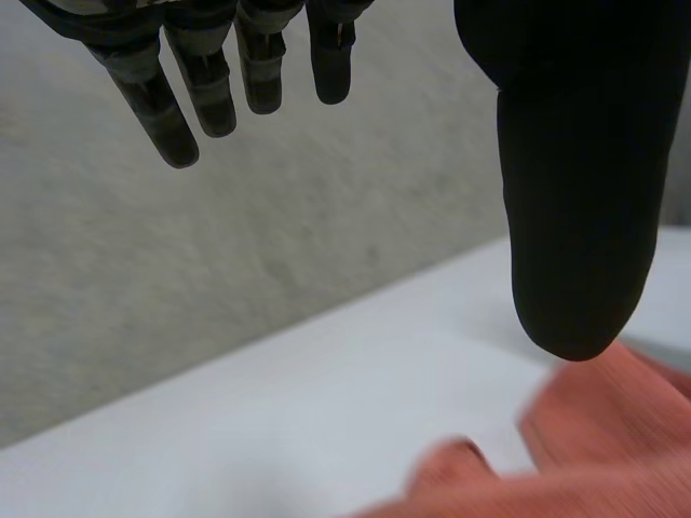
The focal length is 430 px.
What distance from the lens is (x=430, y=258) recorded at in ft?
2.79

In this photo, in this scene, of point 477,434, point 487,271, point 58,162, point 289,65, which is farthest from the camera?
point 487,271

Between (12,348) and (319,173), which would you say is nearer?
(12,348)

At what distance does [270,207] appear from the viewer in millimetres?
694

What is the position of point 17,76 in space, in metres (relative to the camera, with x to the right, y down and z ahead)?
(-0.414, -0.235, 0.530)

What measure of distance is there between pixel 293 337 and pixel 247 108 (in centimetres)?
36.9

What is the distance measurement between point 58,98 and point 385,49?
517 mm

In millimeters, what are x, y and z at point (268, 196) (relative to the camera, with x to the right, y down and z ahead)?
(-127, -107, 690)

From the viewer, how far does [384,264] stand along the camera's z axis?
0.81 m

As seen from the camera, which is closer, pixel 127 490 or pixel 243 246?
pixel 127 490

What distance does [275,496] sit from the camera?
362mm

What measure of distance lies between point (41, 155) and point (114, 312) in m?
0.23

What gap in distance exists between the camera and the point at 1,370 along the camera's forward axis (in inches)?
22.06

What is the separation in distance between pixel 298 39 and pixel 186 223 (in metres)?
0.35

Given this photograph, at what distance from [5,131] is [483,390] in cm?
66.2

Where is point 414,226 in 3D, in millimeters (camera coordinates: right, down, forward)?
(131, -71, 824)

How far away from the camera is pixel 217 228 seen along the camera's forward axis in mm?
661

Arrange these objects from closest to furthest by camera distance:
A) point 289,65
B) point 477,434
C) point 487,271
point 477,434 < point 289,65 < point 487,271

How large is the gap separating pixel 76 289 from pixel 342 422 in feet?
1.38

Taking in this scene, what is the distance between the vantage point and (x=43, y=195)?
55.6 cm

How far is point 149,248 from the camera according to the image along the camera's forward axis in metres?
0.62

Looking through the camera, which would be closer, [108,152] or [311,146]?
[108,152]

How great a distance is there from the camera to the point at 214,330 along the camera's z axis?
67.7cm
